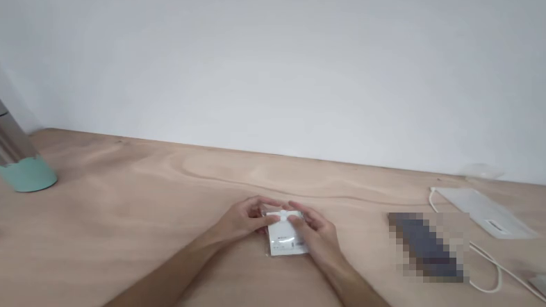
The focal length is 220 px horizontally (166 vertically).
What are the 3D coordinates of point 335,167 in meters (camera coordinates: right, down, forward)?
(0.186, 0.057, 0.671)

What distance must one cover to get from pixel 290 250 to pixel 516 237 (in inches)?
22.12

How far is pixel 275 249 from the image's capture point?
0.368m

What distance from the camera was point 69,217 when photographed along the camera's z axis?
35.6 centimetres

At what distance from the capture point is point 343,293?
0.306 metres

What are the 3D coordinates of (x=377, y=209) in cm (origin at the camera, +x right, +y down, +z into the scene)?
(24.7, 17.8, 52.9)

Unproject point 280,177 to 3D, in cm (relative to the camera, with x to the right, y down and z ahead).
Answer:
(1.7, 8.3, 56.6)

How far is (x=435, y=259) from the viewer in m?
0.456

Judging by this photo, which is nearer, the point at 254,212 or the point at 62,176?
the point at 254,212

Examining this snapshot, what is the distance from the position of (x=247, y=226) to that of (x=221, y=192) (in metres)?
0.156

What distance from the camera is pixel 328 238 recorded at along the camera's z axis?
342mm

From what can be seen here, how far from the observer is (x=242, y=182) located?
51.9 centimetres

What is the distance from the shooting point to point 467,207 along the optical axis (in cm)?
61.2

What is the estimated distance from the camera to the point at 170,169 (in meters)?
0.519

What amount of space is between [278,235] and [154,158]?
40.3 cm

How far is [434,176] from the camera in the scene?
2.443ft

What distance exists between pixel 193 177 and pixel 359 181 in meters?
0.447

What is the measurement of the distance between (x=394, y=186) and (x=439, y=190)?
0.464 feet

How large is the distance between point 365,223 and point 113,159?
62.8 centimetres

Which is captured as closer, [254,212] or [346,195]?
[254,212]
